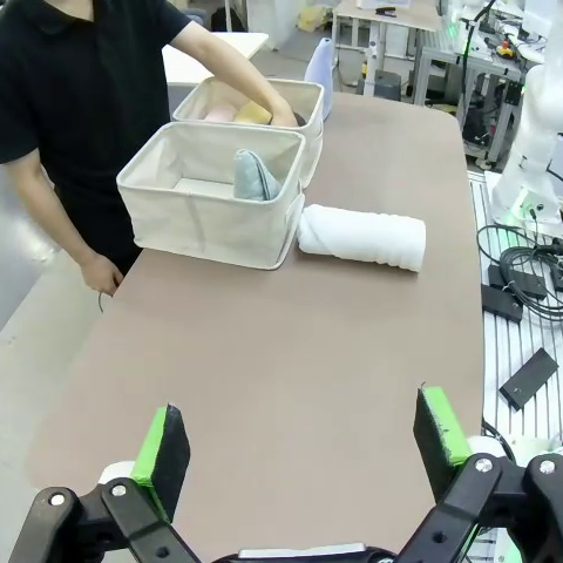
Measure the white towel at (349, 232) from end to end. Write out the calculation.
Actual size ≈ 20.4 cm
Endpoints: (301, 224), (424, 246)
Apparent size = √((424 - 301)² + (246 - 224)²) = 125 px
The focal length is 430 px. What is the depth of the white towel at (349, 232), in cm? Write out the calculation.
Distance from the camera = focal length × actual size / apparent size = 430 × 20.4 / 125 = 70.2 cm
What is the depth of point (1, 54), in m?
0.546
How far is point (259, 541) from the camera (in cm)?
44.0
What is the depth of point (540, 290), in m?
0.819
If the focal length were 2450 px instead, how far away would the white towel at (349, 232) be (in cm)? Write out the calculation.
Distance from the camera = focal length × actual size / apparent size = 2450 × 20.4 / 125 = 399.8 cm
